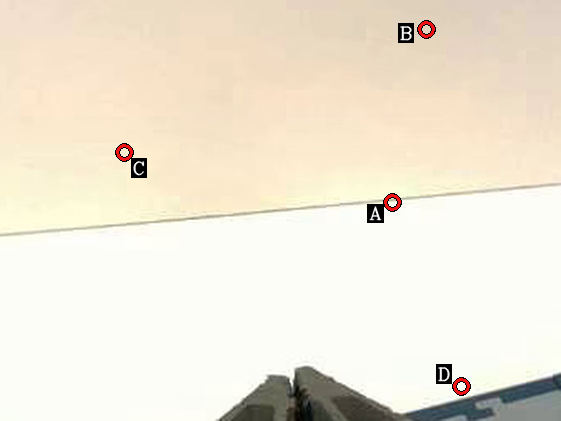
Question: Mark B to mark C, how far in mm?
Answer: 239 mm.

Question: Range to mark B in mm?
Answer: 534 mm.

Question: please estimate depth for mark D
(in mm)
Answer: 510 mm.

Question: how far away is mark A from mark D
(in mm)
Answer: 195 mm.

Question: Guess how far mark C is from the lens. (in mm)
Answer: 553 mm.

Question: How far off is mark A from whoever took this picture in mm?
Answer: 649 mm.

